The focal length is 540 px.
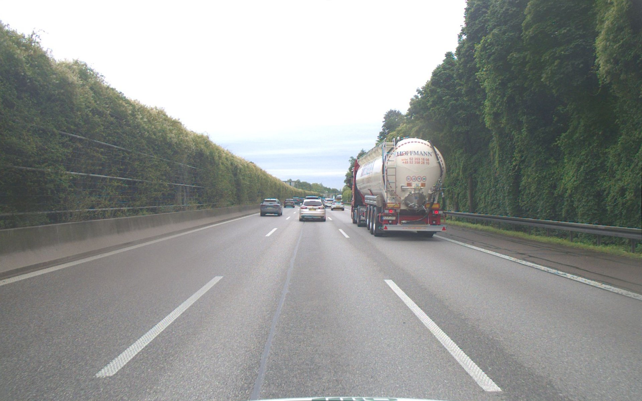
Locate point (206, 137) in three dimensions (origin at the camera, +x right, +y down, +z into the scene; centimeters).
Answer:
(-729, -347, 3278)

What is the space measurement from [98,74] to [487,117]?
60.6 feet

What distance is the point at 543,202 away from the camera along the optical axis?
2534 centimetres

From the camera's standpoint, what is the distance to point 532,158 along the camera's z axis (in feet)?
91.4

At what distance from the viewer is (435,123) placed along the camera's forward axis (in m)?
41.9

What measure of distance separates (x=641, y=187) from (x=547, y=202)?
687cm

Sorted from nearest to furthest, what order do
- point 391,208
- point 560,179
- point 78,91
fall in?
point 78,91, point 391,208, point 560,179

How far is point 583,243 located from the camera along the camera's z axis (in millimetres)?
18186

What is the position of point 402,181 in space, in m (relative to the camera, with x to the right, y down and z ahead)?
(2.73, -0.53, 19.43)

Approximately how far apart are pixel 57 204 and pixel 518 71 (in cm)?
1879

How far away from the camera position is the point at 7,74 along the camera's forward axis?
11.2 metres

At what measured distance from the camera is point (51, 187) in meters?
13.2

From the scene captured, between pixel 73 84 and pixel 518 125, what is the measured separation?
66.3 ft

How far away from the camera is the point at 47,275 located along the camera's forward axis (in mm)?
10247

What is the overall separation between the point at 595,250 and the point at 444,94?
2040cm

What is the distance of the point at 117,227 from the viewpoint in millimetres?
16399

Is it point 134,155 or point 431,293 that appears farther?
point 134,155

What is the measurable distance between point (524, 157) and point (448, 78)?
9.36 m

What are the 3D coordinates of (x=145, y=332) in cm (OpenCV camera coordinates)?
(-206, 147, 617)

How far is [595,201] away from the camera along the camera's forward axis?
21.1 meters

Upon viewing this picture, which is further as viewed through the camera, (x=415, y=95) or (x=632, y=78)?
(x=415, y=95)

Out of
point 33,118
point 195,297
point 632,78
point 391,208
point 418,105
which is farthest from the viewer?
point 418,105

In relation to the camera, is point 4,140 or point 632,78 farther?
point 632,78
